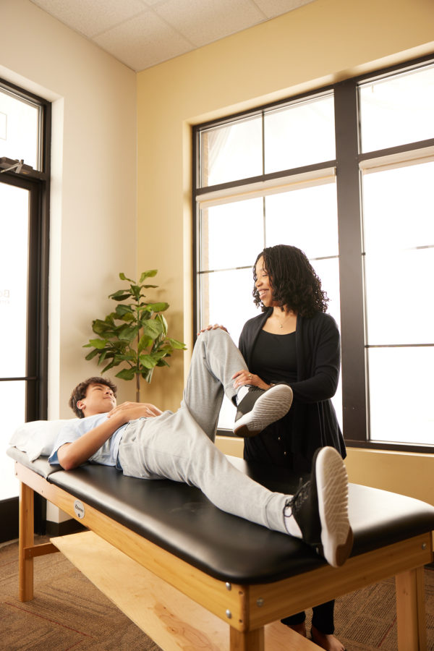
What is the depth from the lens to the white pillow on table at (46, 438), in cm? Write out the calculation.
Edge pixels: (9, 447), (77, 419)
Real span parallel to the image plane ≈ 32.9 cm
Span in pixels = √((77 - 9)² + (447 - 419)²) = 74 px
Focal length ≈ 480 px
Depth = focal length · real span / span in pixels = 480 · 32.9 / 74 = 213.4 cm
